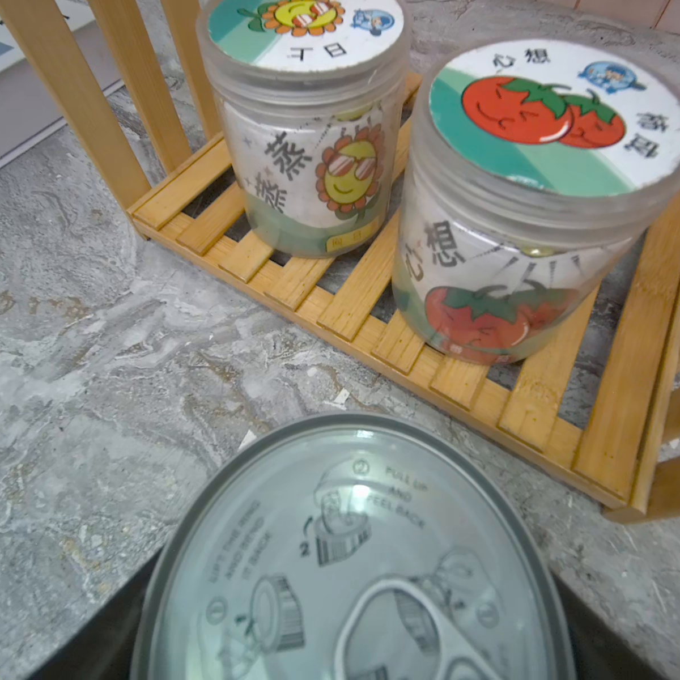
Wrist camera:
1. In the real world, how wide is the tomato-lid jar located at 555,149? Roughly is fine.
3 in
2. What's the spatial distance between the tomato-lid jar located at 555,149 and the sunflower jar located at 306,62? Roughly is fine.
3 in
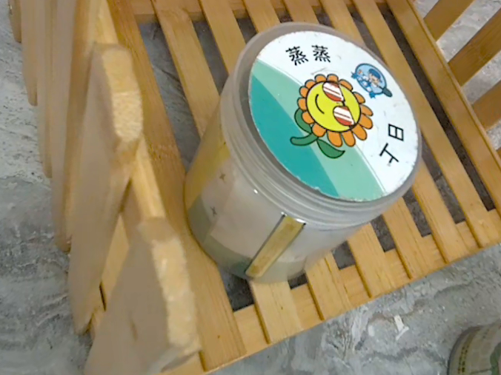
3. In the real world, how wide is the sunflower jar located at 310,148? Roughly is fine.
3 in
